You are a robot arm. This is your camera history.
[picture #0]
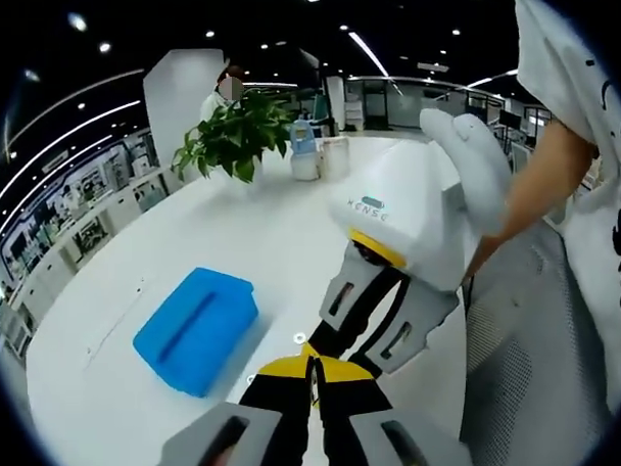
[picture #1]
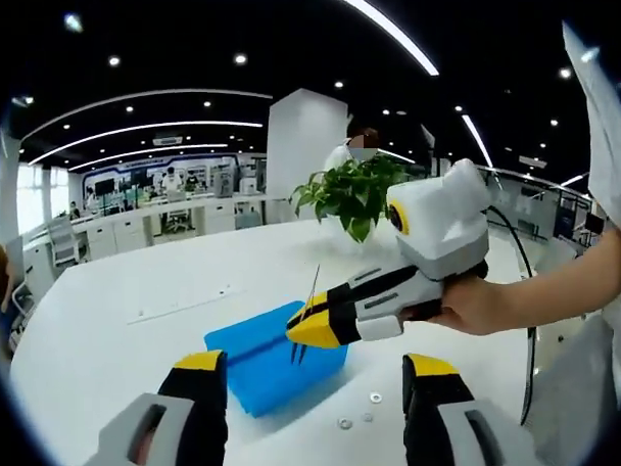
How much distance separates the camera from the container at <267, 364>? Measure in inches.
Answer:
10.0
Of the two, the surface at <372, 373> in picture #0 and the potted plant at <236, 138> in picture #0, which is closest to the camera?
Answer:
surface at <372, 373> in picture #0
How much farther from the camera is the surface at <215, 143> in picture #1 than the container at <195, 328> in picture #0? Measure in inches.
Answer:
182.4
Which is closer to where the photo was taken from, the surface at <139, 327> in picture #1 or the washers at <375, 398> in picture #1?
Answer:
washers at <375, 398> in picture #1
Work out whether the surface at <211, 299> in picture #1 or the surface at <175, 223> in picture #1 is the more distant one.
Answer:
surface at <175, 223> in picture #1
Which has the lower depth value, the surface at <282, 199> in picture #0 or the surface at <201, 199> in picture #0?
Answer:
surface at <282, 199> in picture #0
